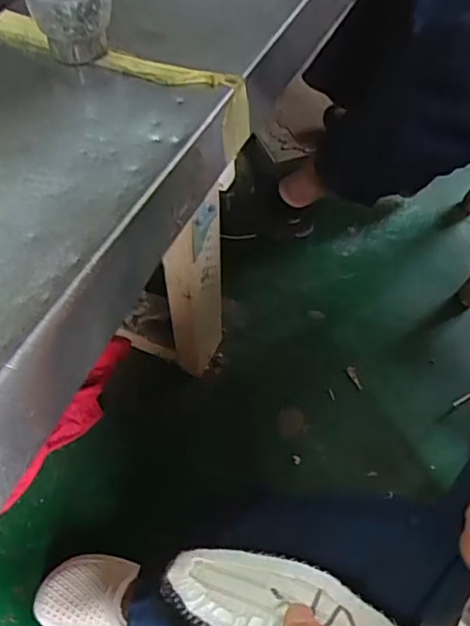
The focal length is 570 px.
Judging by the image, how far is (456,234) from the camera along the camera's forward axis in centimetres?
131.0

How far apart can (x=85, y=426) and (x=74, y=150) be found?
72.7cm

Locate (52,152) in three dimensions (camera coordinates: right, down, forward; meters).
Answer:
(-0.122, -0.106, 0.389)

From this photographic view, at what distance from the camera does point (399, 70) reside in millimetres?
997

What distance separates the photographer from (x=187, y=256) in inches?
31.78

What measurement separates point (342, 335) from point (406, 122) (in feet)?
1.408

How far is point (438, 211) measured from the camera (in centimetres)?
132.2

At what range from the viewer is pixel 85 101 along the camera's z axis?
0.429 m

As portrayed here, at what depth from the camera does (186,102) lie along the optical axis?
0.422 m

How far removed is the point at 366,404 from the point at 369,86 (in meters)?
0.572

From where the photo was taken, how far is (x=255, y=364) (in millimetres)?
1089

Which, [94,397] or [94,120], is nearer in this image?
[94,120]

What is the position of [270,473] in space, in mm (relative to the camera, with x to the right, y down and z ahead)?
(62, 278, 969)

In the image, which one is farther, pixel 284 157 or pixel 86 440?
pixel 284 157

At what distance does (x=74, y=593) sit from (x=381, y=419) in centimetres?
59.3

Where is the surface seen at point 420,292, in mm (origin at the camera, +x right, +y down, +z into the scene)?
(402, -44, 1253)

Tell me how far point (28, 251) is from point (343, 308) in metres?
0.933

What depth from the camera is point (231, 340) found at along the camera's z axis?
112.0cm

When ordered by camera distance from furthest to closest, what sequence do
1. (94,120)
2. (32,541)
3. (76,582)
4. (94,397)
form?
(94,397), (32,541), (76,582), (94,120)

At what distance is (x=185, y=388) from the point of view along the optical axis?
1024mm

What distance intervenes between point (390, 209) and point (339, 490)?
2.166 ft

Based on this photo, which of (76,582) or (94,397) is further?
(94,397)

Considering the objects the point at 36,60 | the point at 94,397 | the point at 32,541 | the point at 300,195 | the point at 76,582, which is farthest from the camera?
the point at 300,195
